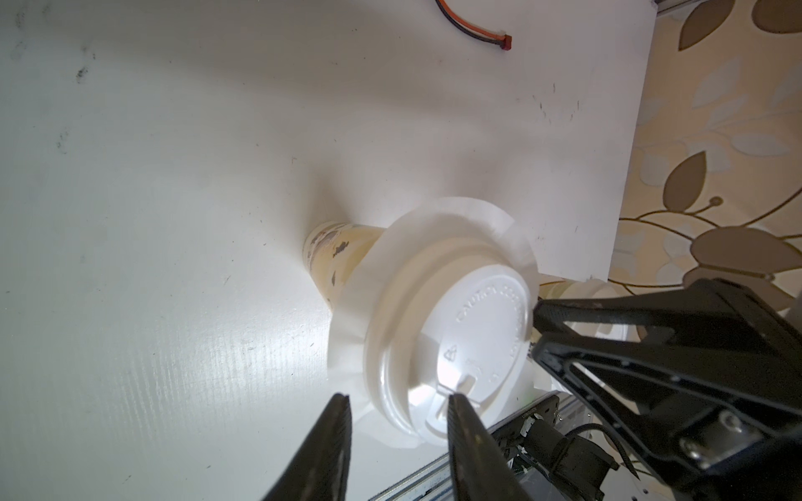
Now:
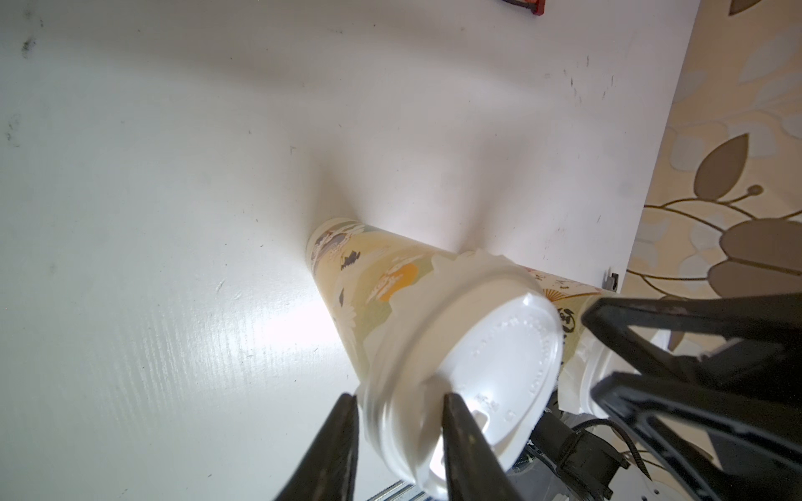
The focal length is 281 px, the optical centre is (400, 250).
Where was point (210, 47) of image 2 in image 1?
[227, 75]
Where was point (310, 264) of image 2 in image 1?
[306, 262]
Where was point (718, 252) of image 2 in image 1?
[690, 259]
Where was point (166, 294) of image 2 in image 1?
[179, 285]
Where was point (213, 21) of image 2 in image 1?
[230, 54]
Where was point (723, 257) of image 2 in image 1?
[695, 264]
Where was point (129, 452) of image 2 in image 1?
[135, 438]
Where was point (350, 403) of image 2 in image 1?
on the gripper
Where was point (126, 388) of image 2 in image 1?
[137, 374]
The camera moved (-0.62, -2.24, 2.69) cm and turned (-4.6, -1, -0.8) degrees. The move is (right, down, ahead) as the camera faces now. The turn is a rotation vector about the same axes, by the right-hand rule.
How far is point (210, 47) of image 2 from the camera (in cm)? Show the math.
In image 1: (227, 75)
Lens distortion: small, but non-square pixels can throw off triangulation
Depth by eye: about 17.1 cm
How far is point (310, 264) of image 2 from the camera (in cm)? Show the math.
In image 1: (306, 262)
Lens distortion: small
Without the rotation = (306, 262) rotated by (4.6, 1, 0.8) degrees = (311, 238)
Shift in y = 238 - 264 = -26 px
Pixels from centre = 238 - 250 = -12 px
Depth = (focal length * move down - pixels from centre * move ahead) / shift = (281 * (-2.24) - (-12) * 2.69) / (-26) = (-629.44 - (-32.28)) / (-26) = -597.16 / (-26) = 23.0 cm
